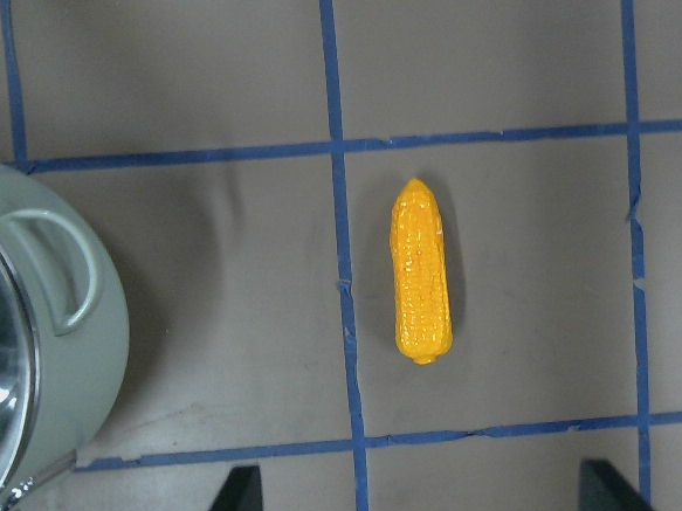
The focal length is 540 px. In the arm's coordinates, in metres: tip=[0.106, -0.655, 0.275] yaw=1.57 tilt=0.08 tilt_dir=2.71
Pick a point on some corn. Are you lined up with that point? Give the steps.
Corn: at (417, 239)
Where the gripper would land: (382, 346)
Offset right in the picture ~ 0.026 m
Offset up in the picture ~ 0.084 m
Picture right, in the arm's axes = (cos(yaw), sin(yaw)) = (cos(1.57), sin(1.57)) = (0.001, 1.000)
Picture up, in the arm's axes = (-sin(yaw), cos(yaw)) = (-1.000, 0.001)
Move = offset right * picture right + offset up * picture up = 0.026 * (0.001, 1.000) + 0.084 * (-1.000, 0.001) = (-0.084, 0.026) m
New position = tip + move = (0.106, -0.655) + (-0.084, 0.026) = (0.022, -0.629) m
Length of the move = sqrt((-0.084)**2 + 0.026**2) = 0.088 m
Lined up (within 0.02 m)? 0.088 >= 0.02, so no
